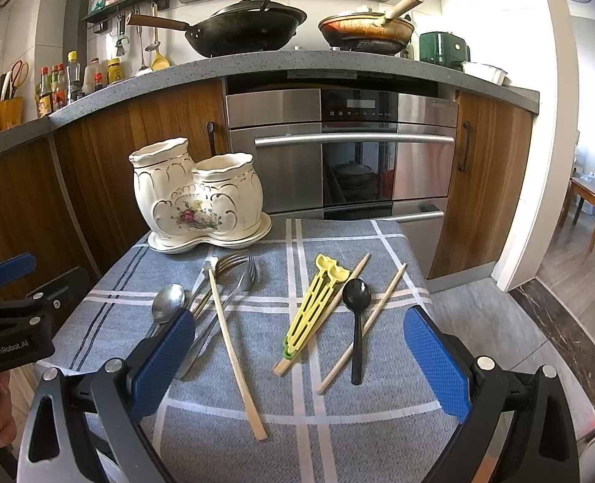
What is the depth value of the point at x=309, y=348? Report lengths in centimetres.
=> About 21.6 centimetres
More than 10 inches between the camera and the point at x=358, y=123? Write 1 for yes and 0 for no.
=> 1
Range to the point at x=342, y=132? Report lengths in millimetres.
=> About 549 millimetres
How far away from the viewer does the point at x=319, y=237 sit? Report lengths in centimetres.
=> About 37.2 centimetres
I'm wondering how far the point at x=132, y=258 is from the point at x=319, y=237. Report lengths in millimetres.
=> About 292 millimetres
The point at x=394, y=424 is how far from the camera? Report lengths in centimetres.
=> About 14.6 centimetres
